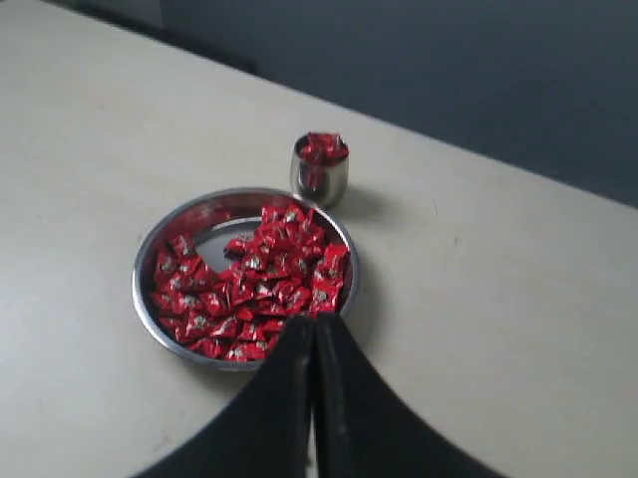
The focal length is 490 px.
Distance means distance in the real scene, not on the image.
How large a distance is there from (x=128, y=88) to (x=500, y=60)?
65.0 centimetres

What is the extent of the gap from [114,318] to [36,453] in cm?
13.5

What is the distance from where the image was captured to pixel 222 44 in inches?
47.19

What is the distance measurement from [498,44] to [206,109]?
530 millimetres

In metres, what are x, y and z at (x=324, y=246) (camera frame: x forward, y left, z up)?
(0.570, -0.008, -0.033)

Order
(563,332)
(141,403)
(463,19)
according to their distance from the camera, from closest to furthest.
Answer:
1. (141,403)
2. (563,332)
3. (463,19)

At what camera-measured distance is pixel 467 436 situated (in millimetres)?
448

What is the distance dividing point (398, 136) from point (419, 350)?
350 millimetres

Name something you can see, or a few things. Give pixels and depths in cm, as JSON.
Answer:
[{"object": "small steel cup", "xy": [319, 179], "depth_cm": 57.8}, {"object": "steel bowl", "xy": [211, 211], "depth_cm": 58.5}]

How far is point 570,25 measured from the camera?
0.813 meters

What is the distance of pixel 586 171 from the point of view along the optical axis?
37.99 inches

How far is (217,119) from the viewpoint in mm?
742

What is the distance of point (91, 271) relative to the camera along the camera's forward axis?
0.546 meters

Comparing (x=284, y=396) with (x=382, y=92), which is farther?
(x=382, y=92)

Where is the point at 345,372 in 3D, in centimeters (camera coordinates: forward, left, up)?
(8.7, -0.5, -2.7)

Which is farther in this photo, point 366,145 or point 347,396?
point 366,145

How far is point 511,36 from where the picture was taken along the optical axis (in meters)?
0.866

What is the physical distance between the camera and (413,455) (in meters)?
0.063
